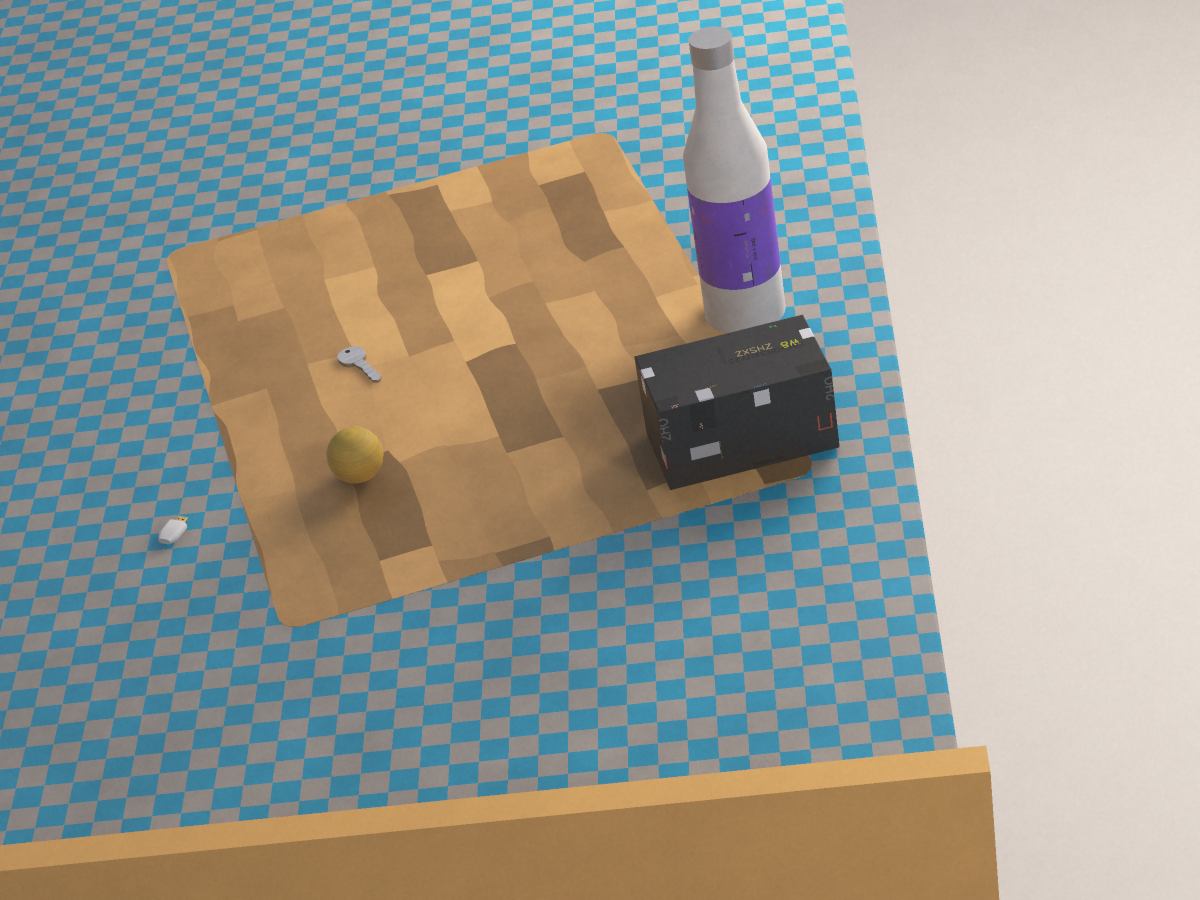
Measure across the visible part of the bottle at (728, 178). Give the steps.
Real size ≈ 5.9 cm
Endpoints: (687, 184), (769, 173)
Size in pixels = √((769 - 687)² + (184 - 173)²) = 83 px
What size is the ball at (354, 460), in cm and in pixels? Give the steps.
Real size ≈ 3.9 cm
Endpoints: (354, 427), (354, 483)
Size in pixels = 483 - 427 = 56 px
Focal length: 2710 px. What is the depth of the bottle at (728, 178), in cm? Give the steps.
Depth = focal length · real size / size in pixels = 2710 · 5.9 / 83 = 192.6 cm
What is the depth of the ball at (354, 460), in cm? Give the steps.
Depth = focal length · real size / size in pixels = 2710 · 3.9 / 56 = 188.7 cm
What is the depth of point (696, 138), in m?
1.896
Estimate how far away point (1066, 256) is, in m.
3.180
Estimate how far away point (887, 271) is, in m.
3.206
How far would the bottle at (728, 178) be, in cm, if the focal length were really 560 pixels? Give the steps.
Depth = focal length · real size / size in pixels = 560 · 5.9 / 83 = 39.8 cm
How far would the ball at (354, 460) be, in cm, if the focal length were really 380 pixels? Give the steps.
Depth = focal length · real size / size in pixels = 380 · 3.9 / 56 = 26.5 cm
